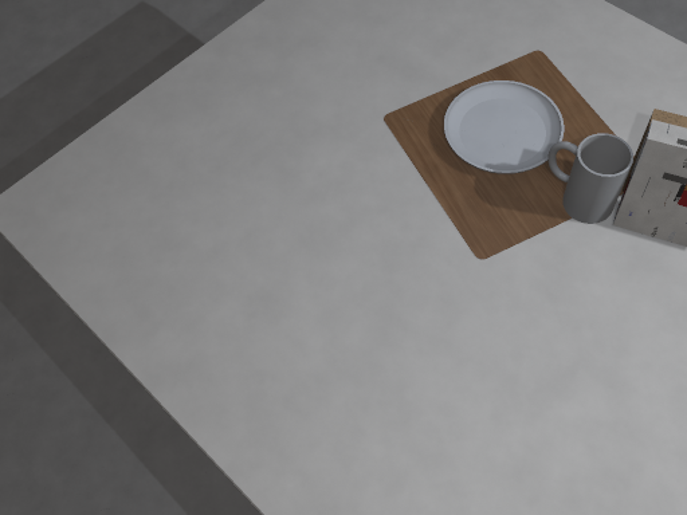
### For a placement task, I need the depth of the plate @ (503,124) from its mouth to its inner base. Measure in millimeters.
14

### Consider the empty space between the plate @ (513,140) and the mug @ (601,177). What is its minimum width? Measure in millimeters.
21

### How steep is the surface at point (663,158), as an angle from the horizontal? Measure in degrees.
79

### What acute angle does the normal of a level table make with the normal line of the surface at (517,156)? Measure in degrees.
1

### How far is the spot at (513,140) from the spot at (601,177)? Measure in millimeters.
187

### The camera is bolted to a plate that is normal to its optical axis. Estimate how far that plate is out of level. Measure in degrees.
30

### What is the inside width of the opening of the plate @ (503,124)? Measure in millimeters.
159

